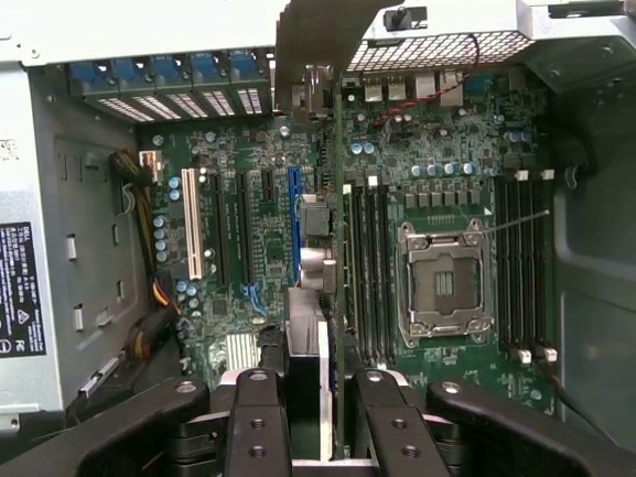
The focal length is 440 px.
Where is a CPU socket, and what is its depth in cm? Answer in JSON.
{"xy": [443, 278], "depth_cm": 34.7}
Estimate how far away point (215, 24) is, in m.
0.19
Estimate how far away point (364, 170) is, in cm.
34.3
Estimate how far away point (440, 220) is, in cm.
34.6
